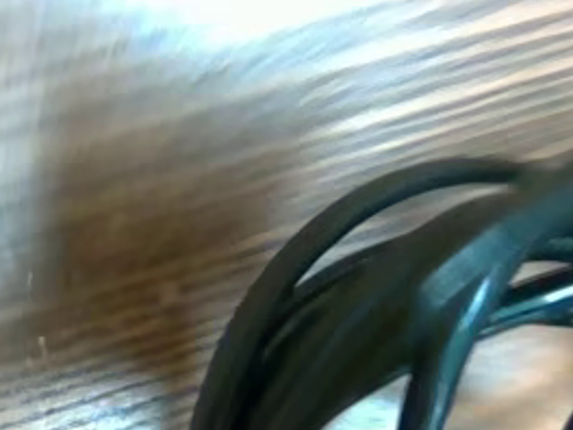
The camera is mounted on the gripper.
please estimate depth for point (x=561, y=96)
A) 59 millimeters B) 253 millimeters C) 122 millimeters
C)
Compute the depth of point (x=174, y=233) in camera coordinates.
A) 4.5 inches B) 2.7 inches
A)
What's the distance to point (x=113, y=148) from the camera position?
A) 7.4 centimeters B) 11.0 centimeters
B)
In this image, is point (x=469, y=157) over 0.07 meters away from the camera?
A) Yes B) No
A)
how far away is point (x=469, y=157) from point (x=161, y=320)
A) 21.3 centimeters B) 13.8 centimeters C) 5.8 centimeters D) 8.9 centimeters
C)
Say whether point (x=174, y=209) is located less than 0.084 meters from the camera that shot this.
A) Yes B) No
B)
